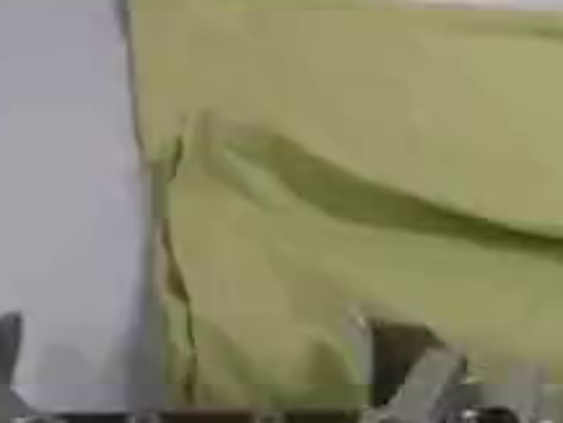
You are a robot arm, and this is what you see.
1. For this photo, is pixel (426, 260) or pixel (367, 159) closer to the camera?
Pixel (426, 260).
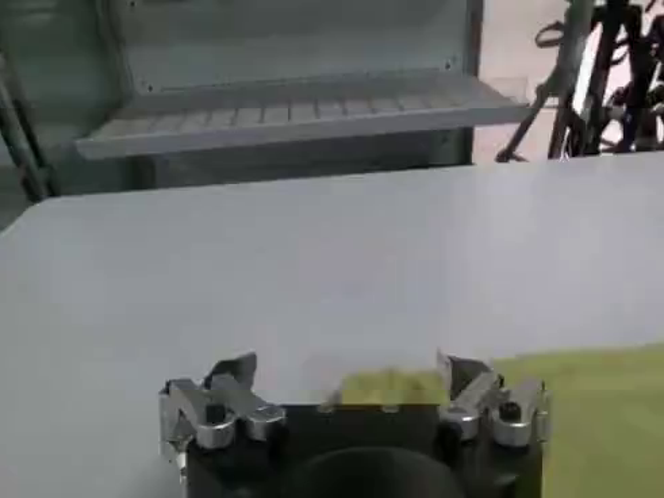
2. For this photo, is pixel (246, 314) or pixel (579, 436) closer to the camera?
Pixel (579, 436).
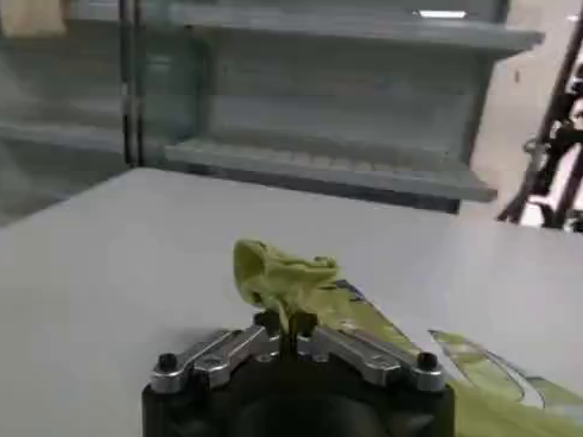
3. For this photo, is pixel (119, 415) or pixel (509, 120) closer to the camera?
Pixel (119, 415).
